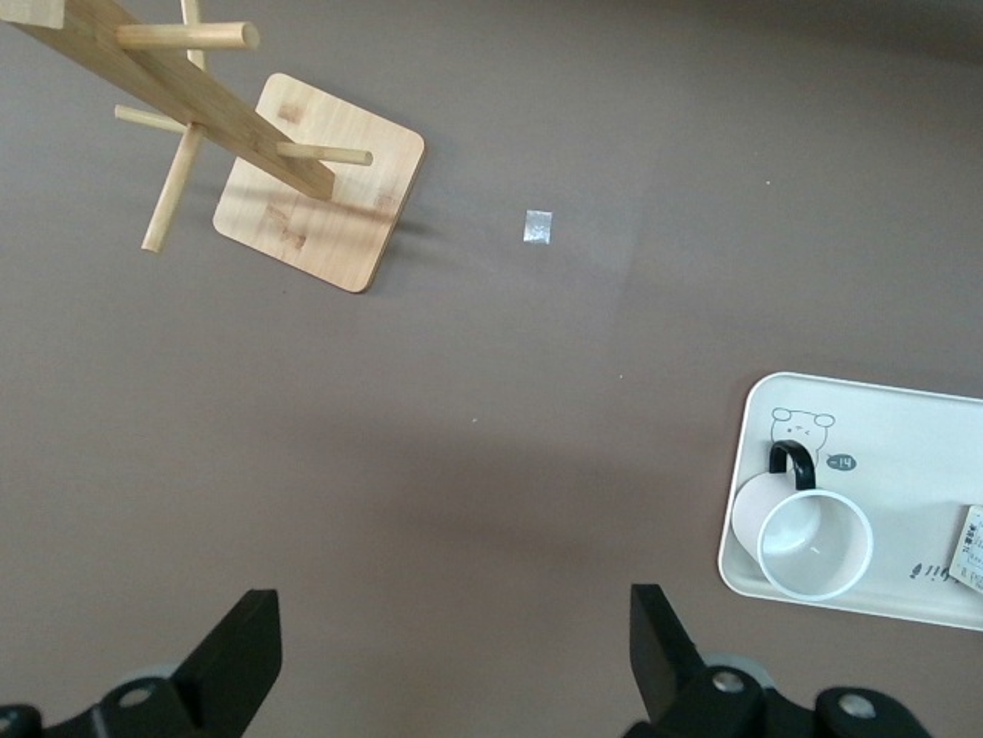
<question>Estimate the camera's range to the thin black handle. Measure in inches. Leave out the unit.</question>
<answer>20.3</answer>
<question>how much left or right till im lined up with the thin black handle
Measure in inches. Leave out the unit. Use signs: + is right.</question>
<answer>10.3</answer>
